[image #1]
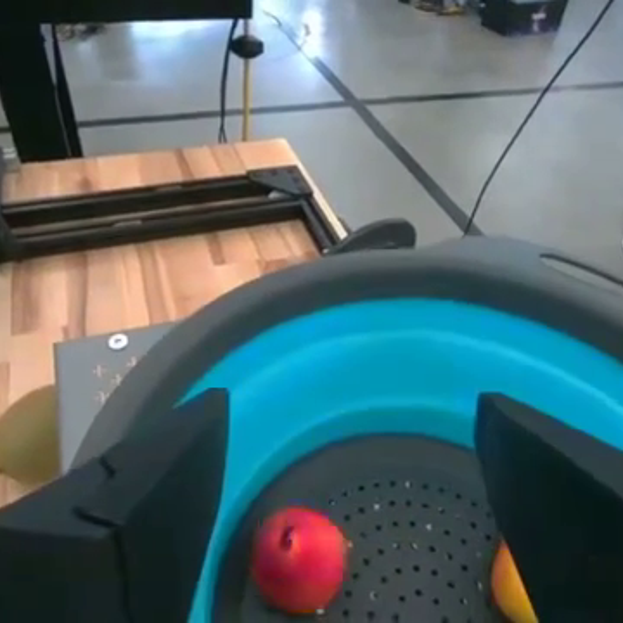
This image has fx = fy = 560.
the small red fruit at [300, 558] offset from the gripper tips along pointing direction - 1.7 inches
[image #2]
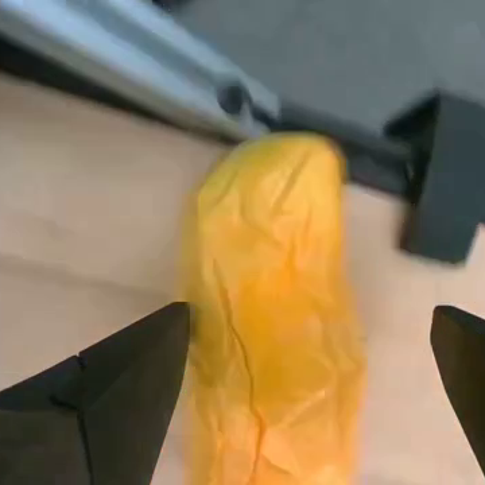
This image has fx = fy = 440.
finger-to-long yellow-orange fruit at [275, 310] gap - 0.4 inches
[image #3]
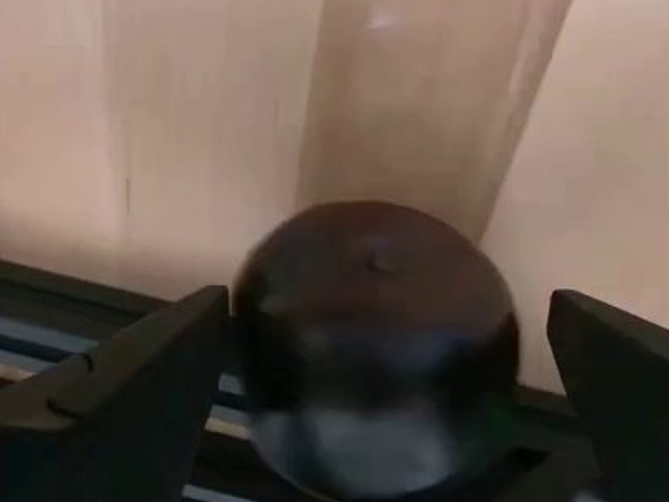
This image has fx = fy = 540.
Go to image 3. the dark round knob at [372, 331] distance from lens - 3.8 inches
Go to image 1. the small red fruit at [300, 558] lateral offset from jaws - left by 0.5 inches
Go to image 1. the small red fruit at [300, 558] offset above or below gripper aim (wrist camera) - down by 3.1 inches
